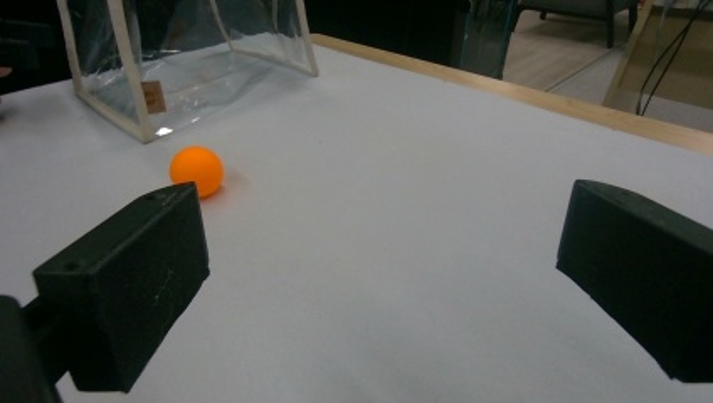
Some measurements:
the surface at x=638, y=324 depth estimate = 0.072 metres.
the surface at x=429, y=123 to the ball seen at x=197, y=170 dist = 0.232 metres.
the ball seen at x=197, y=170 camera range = 0.276 metres.
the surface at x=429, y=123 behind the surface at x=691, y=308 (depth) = 0.320 metres.
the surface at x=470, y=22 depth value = 1.774 metres.
